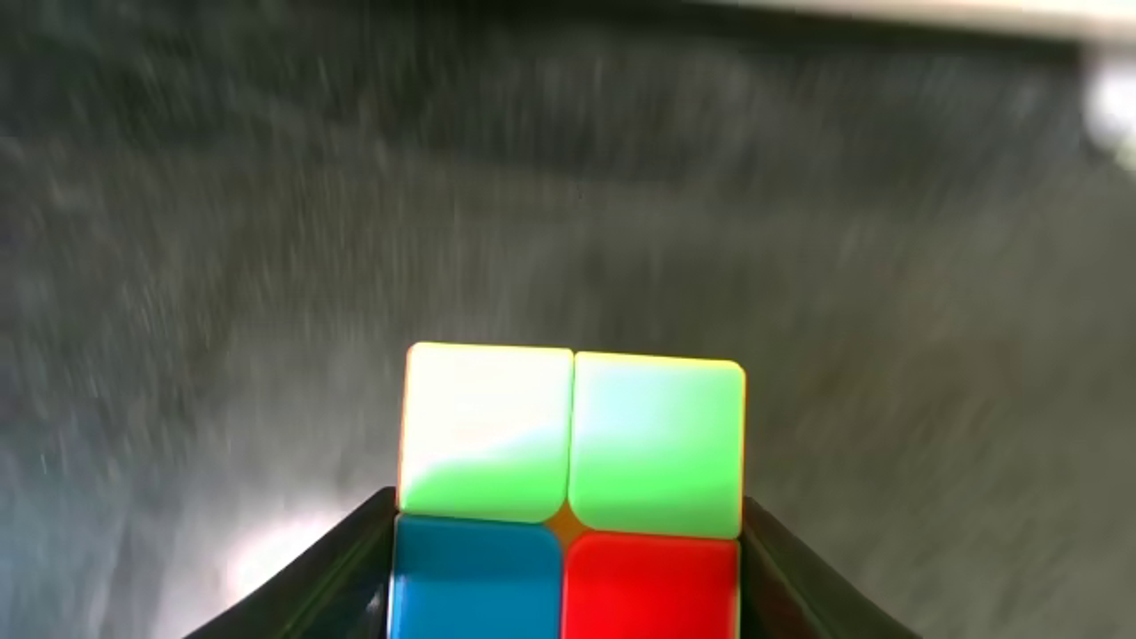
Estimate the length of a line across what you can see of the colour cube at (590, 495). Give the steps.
True size ≈ 4.9 cm
Edges: (398, 490), (740, 500)
Size in pixels = √((740 − 398)² + (500 − 490)²) = 342 px
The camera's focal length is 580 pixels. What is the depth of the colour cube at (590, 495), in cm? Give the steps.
Distance = focal length × true size ÷ size in pixels = 580 × 4.9 ÷ 342 = 8.3 cm
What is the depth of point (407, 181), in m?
0.239
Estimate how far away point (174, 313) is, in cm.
22.3
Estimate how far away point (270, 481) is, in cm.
21.3
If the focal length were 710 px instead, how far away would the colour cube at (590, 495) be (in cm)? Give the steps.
Distance = focal length × true size ÷ size in pixels = 710 × 4.9 ÷ 342 = 10.2 cm
